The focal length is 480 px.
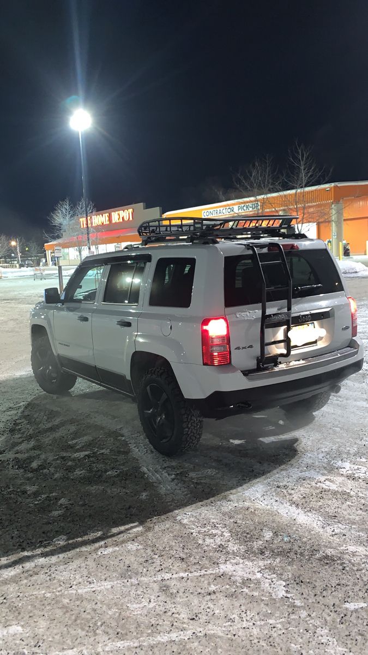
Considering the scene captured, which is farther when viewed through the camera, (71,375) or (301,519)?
(71,375)

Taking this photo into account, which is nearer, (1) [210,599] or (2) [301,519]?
(1) [210,599]

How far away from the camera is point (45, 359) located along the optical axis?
6.67m

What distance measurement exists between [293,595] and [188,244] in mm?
2766

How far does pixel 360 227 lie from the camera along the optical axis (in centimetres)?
4384

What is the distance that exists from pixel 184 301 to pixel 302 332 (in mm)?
1073

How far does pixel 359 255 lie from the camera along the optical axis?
43344 mm

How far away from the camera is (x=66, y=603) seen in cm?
260

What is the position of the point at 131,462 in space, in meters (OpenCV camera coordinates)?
(-0.47, 1.20, 4.30)

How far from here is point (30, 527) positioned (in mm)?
3330

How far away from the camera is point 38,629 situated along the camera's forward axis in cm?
242

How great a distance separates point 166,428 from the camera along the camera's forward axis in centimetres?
430

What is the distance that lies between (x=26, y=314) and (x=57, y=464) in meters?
12.4

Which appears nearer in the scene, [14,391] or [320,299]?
[320,299]

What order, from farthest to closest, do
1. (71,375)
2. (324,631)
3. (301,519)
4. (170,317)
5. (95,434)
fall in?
(71,375), (95,434), (170,317), (301,519), (324,631)

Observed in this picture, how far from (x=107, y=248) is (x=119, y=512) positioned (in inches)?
2247

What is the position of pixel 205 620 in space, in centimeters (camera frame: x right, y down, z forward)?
(11, 148, 242)

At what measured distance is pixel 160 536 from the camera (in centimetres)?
317

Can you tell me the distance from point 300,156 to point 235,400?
94.0 ft

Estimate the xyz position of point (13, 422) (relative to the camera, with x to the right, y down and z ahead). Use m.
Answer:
(-1.95, 1.09, 5.49)

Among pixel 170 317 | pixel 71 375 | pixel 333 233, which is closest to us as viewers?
pixel 170 317

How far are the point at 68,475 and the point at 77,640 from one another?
1.84 m

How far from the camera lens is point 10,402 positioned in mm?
6328
